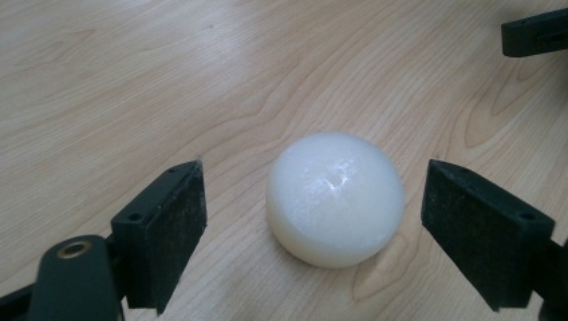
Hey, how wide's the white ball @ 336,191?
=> approx. 6.3cm
